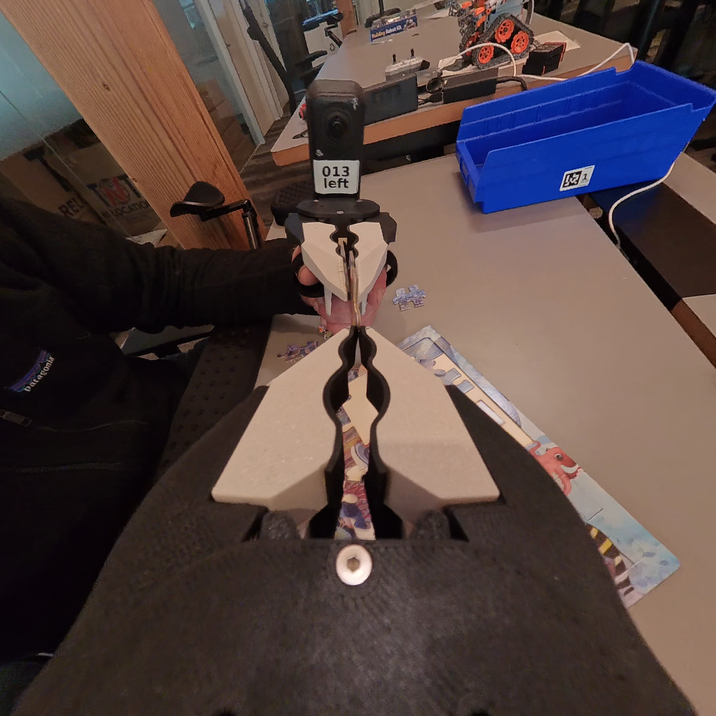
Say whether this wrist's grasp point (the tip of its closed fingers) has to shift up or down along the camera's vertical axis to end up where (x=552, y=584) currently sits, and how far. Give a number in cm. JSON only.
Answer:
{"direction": "down", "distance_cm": 5.3}

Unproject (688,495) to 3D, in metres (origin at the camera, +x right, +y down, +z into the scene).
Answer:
(0.259, 0.108, 0.236)

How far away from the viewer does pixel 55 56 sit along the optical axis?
1.723ft

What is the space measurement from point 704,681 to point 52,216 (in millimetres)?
671

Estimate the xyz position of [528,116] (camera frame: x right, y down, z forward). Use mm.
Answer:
(319, -450, 560)

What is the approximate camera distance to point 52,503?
259mm

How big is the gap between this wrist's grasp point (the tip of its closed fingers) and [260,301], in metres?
0.313

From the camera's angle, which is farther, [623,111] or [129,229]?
[129,229]

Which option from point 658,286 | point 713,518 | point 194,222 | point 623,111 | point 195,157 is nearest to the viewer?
point 713,518

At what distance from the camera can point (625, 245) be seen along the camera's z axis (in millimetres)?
420

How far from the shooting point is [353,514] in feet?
0.937

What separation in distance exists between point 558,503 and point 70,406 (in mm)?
408

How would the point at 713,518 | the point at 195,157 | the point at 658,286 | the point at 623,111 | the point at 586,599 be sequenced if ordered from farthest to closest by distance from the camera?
1. the point at 195,157
2. the point at 623,111
3. the point at 658,286
4. the point at 713,518
5. the point at 586,599

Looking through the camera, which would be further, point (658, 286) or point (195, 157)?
point (195, 157)

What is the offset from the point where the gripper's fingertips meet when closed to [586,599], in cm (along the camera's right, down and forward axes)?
(3.7, 5.4, -10.3)

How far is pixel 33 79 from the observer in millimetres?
1565

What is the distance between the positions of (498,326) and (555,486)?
1.125 feet

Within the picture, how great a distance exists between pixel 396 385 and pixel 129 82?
0.812 metres

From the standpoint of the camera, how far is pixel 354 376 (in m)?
0.382

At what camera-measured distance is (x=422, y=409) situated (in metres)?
0.086

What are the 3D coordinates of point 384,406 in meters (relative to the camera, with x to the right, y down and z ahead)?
(0.008, 0.015, 0.096)

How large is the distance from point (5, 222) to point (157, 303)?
0.492 feet

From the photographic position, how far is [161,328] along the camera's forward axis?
44.6 centimetres

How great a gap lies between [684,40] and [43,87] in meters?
3.790

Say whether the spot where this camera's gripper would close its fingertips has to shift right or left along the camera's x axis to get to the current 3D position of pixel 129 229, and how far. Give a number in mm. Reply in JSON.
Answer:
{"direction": "left", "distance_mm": 1962}

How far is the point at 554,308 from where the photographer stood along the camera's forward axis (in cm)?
37.1

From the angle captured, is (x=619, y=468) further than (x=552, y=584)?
Yes
